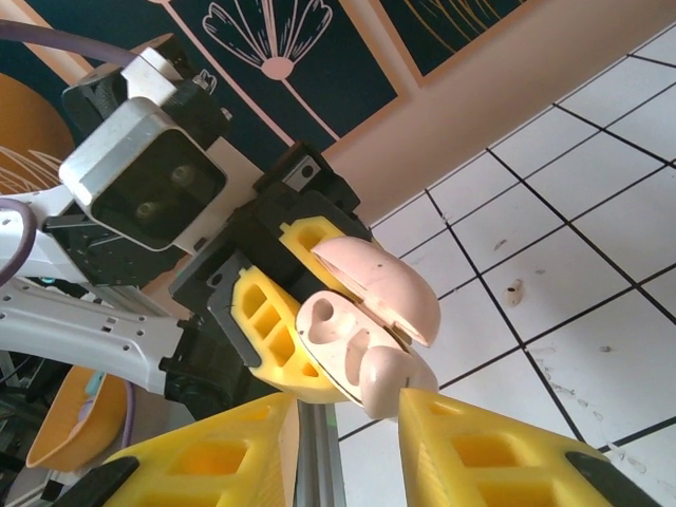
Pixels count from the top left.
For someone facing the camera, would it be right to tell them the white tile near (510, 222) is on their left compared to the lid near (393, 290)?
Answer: yes
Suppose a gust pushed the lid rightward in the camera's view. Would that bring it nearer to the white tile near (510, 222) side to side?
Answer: yes
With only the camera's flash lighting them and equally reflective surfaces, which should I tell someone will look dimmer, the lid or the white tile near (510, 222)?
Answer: the white tile
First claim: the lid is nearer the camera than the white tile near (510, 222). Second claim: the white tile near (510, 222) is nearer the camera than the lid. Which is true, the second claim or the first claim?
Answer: the first claim
